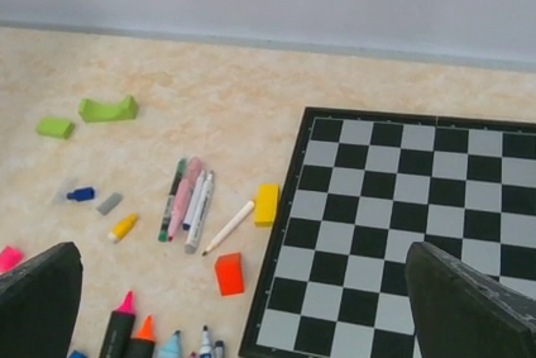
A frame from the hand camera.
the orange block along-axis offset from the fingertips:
219 millimeters
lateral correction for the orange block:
left
